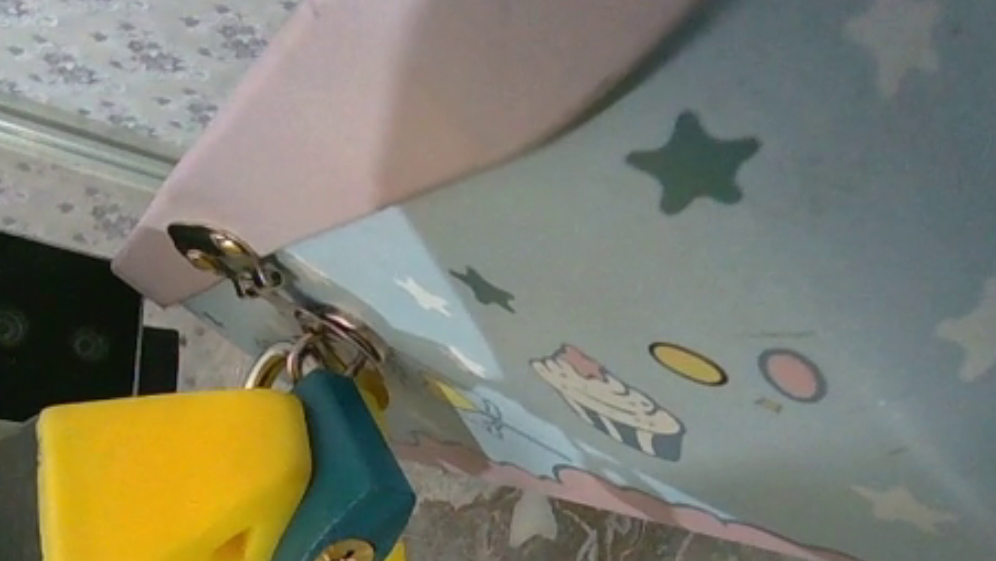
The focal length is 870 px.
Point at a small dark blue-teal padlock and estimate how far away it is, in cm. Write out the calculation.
Pixel: (358, 502)
Edge pixels: (303, 496), (410, 512)
Size in the image = sqrt((410 - 303)**2 + (512 - 496)**2) = 108 px
True size ~ 1.4 cm
Depth = focal length * true size / size in the image = 870 * 1.4 / 108 = 11.3 cm
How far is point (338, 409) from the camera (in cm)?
11.1
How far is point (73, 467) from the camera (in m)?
0.113
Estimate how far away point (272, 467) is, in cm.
10.8
